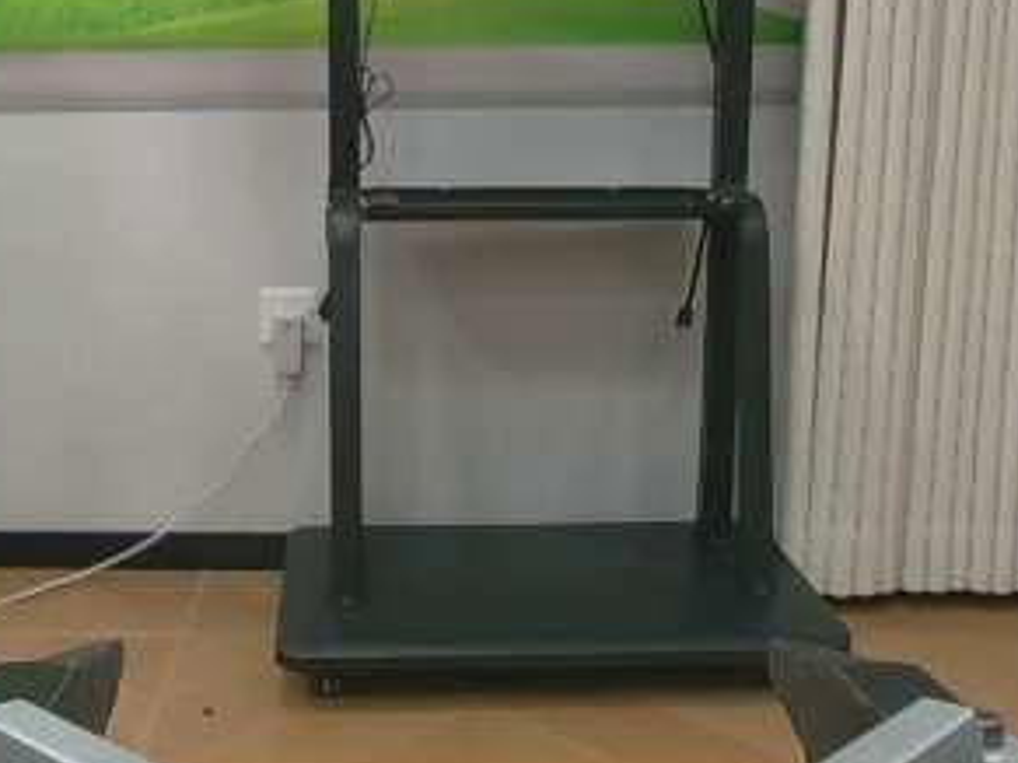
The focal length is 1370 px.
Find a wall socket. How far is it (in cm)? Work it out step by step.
Position in the image: (285, 306)
Edges: (290, 288), (290, 383)
Span in pixels = 383 − 288 = 95 px
True span ≈ 13.9 cm
Depth = focal length × true span / span in pixels = 1370 × 13.9 / 95 = 200.5 cm
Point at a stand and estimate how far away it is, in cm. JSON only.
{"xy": [543, 596], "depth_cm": 179.8}
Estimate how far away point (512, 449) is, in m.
2.066
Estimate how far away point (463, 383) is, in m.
2.044
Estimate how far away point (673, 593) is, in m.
1.810
